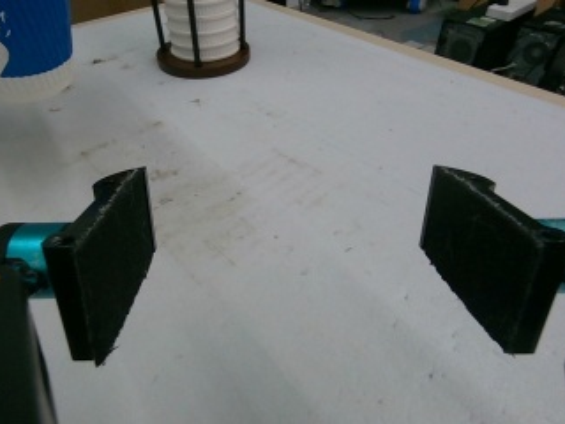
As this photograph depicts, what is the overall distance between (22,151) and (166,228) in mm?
167

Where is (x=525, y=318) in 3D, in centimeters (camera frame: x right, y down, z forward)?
(4.7, 2.1, 7.7)

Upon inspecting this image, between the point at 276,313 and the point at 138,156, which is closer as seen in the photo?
the point at 276,313

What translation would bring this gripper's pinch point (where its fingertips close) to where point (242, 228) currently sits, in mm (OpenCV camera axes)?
(-27, 4, 132)

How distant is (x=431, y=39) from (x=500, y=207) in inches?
100.71

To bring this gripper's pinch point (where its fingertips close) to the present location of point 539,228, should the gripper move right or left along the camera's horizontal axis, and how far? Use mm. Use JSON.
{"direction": "right", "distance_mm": 47}

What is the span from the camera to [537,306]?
75 millimetres

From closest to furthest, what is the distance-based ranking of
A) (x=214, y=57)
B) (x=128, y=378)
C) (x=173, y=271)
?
(x=128, y=378) → (x=173, y=271) → (x=214, y=57)

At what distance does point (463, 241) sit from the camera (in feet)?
0.308

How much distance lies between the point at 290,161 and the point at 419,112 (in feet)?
0.466

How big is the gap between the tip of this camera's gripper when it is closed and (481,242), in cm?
4.9

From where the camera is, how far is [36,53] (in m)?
0.188

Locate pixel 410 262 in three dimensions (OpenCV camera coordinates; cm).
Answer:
(7.4, 2.9, 22.8)

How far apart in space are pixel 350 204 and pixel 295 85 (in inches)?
7.17

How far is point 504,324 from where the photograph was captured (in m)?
0.081

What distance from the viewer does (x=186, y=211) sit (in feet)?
0.838

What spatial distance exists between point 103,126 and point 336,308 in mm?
261

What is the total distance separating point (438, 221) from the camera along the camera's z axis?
0.341ft

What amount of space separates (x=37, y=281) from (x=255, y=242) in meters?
0.165

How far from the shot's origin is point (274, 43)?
48.1 cm

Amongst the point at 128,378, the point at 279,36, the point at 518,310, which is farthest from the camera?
the point at 279,36

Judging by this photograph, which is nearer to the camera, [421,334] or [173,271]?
[421,334]

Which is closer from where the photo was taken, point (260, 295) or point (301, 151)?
point (260, 295)

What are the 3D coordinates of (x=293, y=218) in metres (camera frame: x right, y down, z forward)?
(0.007, 0.004, 0.252)

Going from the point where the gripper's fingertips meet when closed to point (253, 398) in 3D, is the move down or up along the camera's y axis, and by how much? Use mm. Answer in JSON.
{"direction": "down", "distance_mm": 76}

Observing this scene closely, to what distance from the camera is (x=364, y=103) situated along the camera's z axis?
367mm

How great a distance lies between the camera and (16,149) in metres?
0.306
